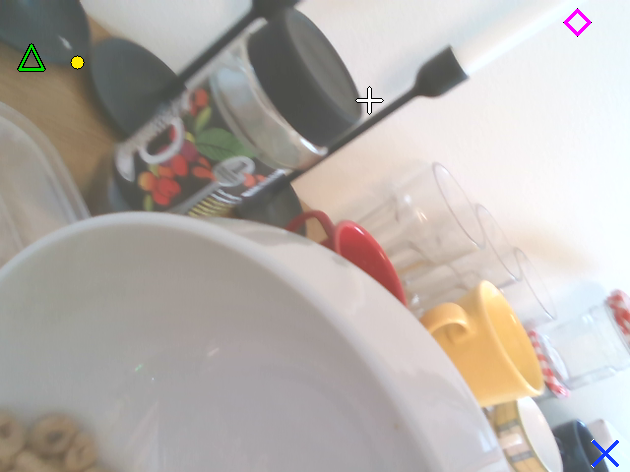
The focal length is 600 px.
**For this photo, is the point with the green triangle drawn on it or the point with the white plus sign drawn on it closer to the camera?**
The point with the green triangle drawn on it.

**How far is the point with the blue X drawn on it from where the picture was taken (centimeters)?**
About 57.3 centimetres.

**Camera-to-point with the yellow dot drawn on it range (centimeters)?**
About 40.1 centimetres.

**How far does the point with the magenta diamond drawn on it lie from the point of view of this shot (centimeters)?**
About 45.4 centimetres.

